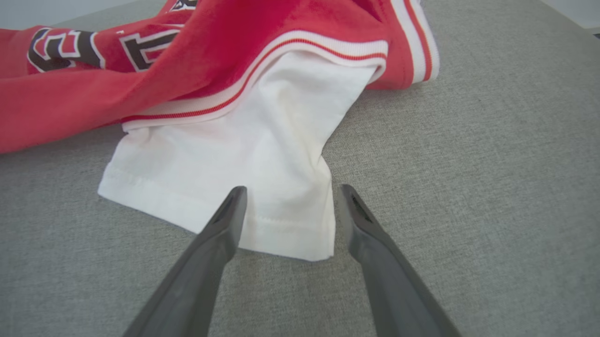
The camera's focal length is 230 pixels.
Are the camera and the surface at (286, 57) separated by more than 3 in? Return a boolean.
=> True
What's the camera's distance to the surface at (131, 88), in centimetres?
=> 11.0
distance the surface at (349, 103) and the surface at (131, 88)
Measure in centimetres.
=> 10.8
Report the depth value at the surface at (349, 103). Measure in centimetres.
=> 11.7
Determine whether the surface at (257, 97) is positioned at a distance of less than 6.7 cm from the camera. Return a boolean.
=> False
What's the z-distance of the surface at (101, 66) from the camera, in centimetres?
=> 13.5
